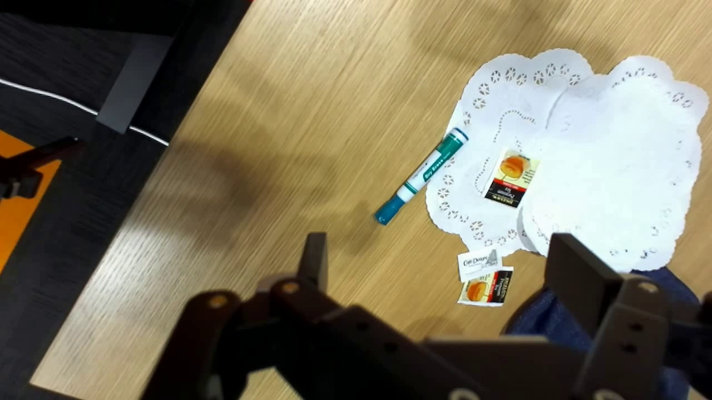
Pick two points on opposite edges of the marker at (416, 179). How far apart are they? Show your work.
Actual size ≈ 12.9 cm
Edge pixels: (377, 221), (462, 131)
Size in the image = √((462 - 377)² + (221 - 131)²) = 124 px
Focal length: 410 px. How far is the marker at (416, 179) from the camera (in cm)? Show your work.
Distance from the camera = focal length × actual size / size in the image = 410 × 12.9 / 124 = 42.7 cm
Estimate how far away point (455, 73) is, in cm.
41.7
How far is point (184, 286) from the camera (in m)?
0.442
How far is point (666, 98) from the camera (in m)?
0.451
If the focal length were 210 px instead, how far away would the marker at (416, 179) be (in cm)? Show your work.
Distance from the camera = focal length × actual size / size in the image = 210 × 12.9 / 124 = 21.8 cm
